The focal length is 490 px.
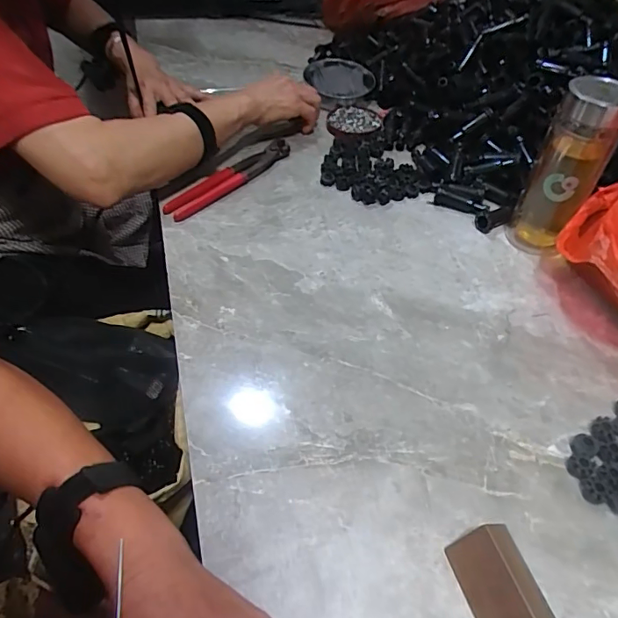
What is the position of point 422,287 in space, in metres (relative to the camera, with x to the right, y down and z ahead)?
(0.120, -0.023, 0.523)

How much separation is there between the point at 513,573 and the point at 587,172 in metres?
0.377

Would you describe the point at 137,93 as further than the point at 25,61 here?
Yes

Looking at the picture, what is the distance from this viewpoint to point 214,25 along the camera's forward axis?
104.6cm

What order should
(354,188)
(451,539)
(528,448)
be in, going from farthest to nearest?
1. (354,188)
2. (528,448)
3. (451,539)

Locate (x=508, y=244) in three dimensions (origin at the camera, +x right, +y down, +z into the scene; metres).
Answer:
(0.232, -0.075, 0.575)

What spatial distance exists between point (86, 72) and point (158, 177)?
468mm

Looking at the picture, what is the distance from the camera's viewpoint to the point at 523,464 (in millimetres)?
396

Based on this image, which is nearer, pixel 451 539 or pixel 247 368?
pixel 451 539

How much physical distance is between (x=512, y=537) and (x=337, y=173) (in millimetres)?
467

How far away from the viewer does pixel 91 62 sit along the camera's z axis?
2.941ft

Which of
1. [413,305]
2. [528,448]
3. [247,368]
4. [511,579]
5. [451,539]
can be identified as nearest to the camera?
[511,579]

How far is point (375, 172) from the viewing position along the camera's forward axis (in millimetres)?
649

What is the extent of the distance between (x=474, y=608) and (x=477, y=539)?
4.2 centimetres

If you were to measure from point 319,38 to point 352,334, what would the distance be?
74.3cm

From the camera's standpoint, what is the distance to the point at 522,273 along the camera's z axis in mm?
541

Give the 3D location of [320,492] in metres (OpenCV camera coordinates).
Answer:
(0.009, 0.140, 0.377)

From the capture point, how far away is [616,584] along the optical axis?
33.9cm

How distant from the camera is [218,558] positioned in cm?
34.3

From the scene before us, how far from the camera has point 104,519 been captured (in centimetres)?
31.5

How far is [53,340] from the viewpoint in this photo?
717mm

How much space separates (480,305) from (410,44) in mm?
502
